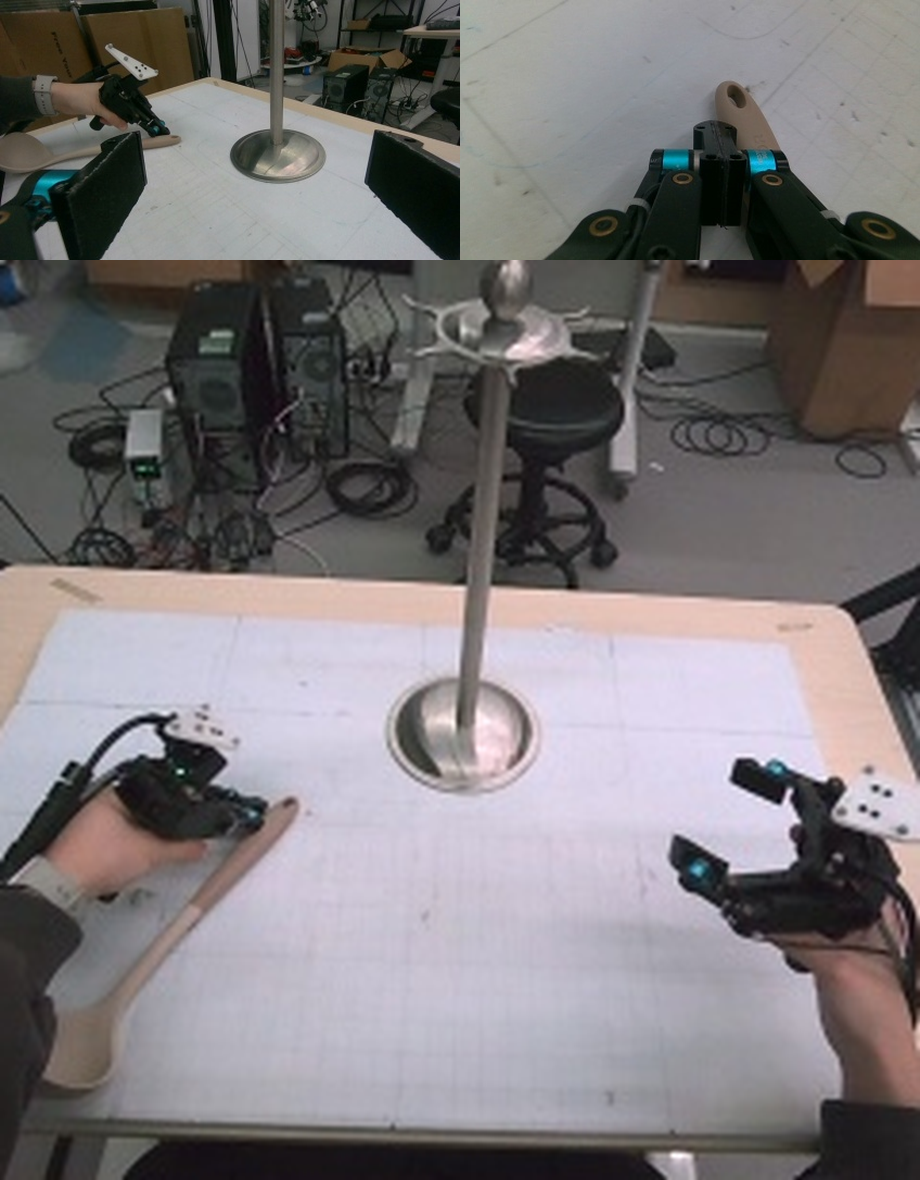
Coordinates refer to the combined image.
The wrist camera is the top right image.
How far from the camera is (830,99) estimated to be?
0.127m

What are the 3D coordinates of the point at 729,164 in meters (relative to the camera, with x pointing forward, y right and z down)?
(0.074, 0.012, 0.011)

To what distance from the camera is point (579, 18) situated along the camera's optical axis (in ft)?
0.445

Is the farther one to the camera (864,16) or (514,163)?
(864,16)

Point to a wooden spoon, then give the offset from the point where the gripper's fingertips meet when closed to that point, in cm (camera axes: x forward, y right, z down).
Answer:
(745, 116), offset (-1.7, 1.3, -1.3)

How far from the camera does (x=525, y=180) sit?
0.337 feet

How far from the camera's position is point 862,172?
0.375 feet

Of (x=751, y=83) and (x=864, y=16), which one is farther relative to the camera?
(x=864, y=16)

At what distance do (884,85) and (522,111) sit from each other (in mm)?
194

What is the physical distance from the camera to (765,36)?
0.140 metres

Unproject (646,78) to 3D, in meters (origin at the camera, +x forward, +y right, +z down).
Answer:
(0.124, -0.023, -0.027)

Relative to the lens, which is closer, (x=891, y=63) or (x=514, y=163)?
(x=514, y=163)

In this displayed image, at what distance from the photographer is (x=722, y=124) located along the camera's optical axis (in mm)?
94

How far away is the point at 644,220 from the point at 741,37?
11.8 centimetres

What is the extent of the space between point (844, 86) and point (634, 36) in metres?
0.122

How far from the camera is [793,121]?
12.1cm

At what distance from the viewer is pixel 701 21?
5.54 inches

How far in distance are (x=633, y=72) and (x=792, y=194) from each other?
0.098 m
